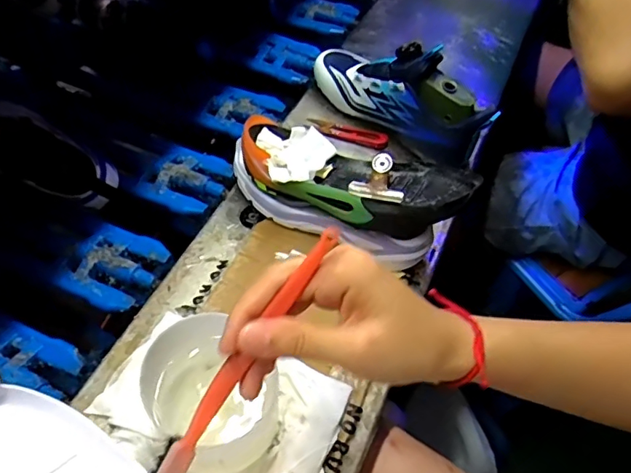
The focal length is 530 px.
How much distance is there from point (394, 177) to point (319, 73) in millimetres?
220

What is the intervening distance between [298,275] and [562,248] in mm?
666

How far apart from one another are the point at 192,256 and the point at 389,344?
32.2 cm

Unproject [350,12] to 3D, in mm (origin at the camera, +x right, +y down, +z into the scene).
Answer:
(59, -378, 886)

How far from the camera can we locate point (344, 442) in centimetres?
42.5

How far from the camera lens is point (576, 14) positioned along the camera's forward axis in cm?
46.5

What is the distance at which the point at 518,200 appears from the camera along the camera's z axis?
2.588 feet

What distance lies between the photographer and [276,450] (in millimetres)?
408

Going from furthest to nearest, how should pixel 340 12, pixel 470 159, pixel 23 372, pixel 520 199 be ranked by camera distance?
pixel 340 12 → pixel 520 199 → pixel 470 159 → pixel 23 372

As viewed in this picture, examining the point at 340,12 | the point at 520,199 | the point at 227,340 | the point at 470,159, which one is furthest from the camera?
the point at 340,12

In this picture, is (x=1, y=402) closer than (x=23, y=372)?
Yes

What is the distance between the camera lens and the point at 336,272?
259 mm

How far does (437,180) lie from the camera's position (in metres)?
0.513

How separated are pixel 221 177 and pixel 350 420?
335mm

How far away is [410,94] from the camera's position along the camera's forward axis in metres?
0.586

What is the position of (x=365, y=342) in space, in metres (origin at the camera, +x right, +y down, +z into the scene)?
(0.024, 0.050, 0.249)

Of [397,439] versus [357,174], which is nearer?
[397,439]

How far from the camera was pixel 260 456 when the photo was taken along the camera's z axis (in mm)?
406

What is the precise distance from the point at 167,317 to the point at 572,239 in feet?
1.976

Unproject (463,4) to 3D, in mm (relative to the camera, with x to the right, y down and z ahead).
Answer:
(260, -408, 924)

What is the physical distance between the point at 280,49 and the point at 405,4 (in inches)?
8.64

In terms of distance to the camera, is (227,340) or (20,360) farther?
(20,360)

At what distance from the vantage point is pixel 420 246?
51.2 cm
